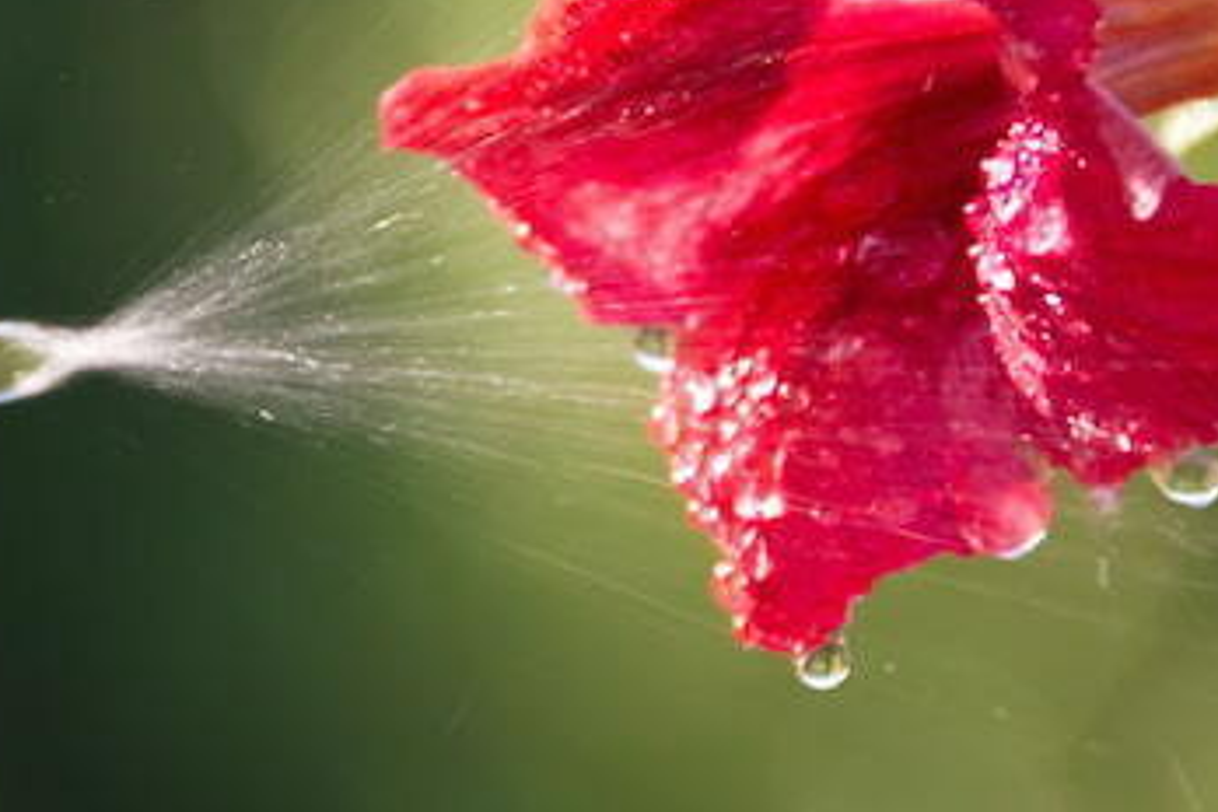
Distance from the ruffled petal near x=712, y=120 to the red flower near x=845, y=148 (centimetres)? -> roughly 1.0 centimeters
How far does the red flower lie from the point of view of this shot (centimetres)? -> roughly 26.2 centimeters
